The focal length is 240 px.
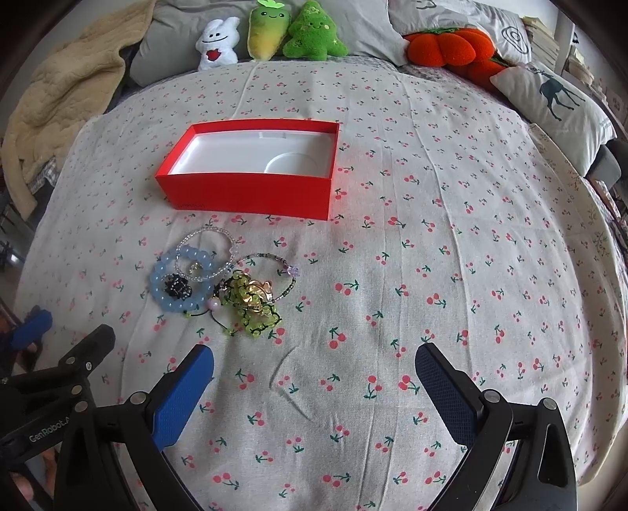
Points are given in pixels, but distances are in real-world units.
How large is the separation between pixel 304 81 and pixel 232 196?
0.296 m

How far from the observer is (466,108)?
317 millimetres

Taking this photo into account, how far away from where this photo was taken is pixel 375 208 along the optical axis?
237mm

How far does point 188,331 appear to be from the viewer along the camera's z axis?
0.586ft

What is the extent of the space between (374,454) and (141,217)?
0.326m

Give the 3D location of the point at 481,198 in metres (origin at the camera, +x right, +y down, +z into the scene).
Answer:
(0.215, -0.101, 0.248)

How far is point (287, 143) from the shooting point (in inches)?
8.96

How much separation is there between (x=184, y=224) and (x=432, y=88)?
20.71 inches

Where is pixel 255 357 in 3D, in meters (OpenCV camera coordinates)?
(-0.044, 0.060, 0.169)

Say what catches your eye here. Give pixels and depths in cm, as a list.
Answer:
- empty red box (251,193): 20.5 cm
- bed (432,220): 22.9 cm

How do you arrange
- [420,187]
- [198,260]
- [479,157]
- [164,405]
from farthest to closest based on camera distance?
[479,157]
[420,187]
[198,260]
[164,405]

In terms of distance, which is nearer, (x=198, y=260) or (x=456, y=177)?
(x=198, y=260)

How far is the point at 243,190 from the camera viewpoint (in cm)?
20.3

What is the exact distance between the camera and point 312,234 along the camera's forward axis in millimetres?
221

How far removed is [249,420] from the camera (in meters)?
0.144

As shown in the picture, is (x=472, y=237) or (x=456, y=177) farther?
(x=456, y=177)

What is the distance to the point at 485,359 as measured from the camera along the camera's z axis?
0.164 m

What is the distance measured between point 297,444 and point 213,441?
0.061 metres
